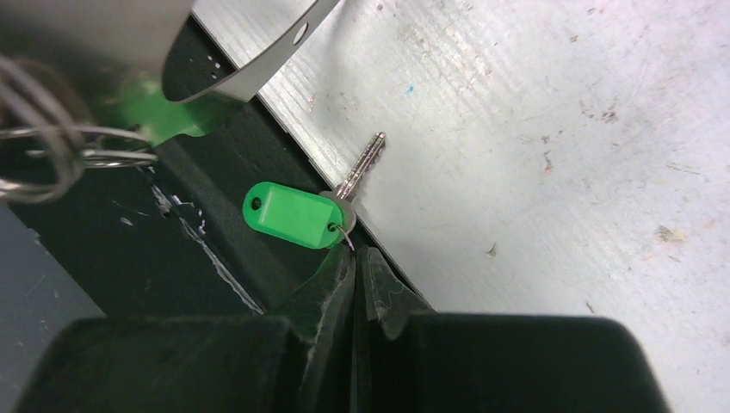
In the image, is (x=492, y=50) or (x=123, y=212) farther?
(x=123, y=212)

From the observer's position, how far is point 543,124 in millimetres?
150

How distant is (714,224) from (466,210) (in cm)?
9.9

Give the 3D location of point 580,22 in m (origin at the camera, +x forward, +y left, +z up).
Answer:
(0.141, -0.084, 0.070)

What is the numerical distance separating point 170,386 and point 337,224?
128 millimetres

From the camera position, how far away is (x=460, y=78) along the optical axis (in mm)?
151

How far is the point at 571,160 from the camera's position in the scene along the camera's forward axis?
0.498ft

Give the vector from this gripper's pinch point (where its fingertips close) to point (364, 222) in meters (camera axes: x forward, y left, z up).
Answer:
(0.018, -0.004, 0.011)

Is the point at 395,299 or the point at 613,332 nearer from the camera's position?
the point at 613,332

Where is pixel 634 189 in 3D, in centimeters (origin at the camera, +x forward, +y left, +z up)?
(15.1, -11.1, 0.7)

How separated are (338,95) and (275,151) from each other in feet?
0.12

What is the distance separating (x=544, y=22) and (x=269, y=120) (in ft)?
0.39

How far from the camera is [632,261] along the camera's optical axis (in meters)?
0.16

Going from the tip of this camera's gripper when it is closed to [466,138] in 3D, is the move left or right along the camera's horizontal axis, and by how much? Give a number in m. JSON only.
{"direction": "right", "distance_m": 0.046}

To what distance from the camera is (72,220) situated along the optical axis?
18.3cm

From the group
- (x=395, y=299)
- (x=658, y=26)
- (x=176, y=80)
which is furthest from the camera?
(x=176, y=80)

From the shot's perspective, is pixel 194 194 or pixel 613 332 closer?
pixel 613 332

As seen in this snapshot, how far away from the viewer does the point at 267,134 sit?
0.542ft

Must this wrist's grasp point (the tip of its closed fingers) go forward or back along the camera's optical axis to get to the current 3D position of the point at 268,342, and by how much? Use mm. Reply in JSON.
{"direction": "back", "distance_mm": 110}

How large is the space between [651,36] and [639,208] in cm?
6.7

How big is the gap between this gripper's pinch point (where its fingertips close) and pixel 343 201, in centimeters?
2.4

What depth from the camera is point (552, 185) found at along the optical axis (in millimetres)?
155

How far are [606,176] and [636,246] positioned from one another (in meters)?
0.03

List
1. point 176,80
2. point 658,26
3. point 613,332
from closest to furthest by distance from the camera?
point 613,332
point 658,26
point 176,80

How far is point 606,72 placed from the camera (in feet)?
0.47

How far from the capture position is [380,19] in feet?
0.49

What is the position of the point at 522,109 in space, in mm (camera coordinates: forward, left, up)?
(150, -65, 39)
